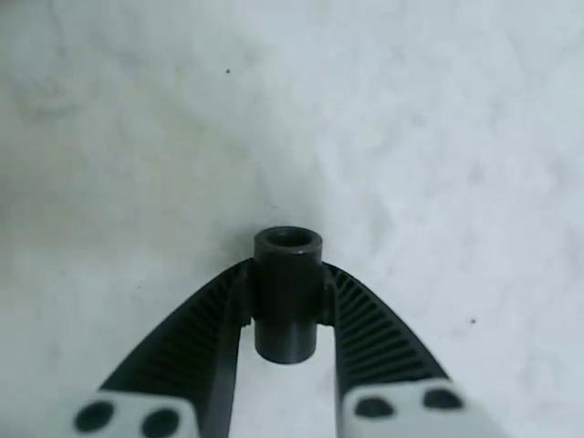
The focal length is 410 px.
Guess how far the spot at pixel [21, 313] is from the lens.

15.6 centimetres.

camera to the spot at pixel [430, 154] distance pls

14.5 centimetres.

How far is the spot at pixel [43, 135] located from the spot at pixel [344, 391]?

12.5 centimetres.

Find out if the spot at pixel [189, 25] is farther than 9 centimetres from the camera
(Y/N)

Y.

